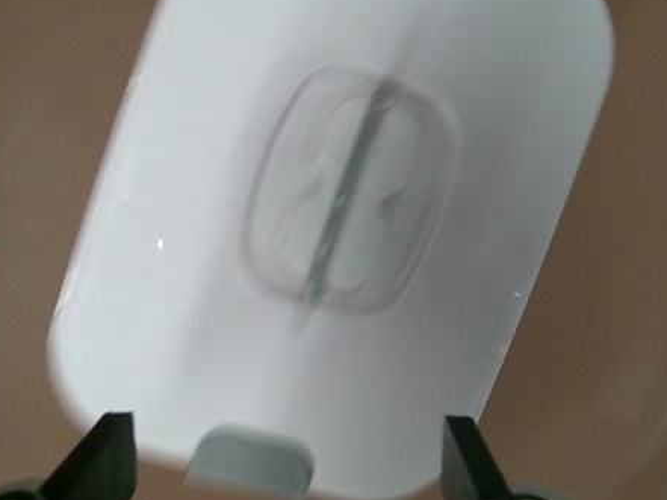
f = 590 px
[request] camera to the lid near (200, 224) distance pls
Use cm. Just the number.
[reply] 29.2
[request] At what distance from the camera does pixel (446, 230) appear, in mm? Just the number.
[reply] 321
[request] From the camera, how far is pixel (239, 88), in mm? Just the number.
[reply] 283
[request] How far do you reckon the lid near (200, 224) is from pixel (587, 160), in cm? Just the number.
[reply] 35.3
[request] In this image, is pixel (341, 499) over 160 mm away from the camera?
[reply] Yes.
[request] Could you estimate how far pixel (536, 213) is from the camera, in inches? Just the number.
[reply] 12.9
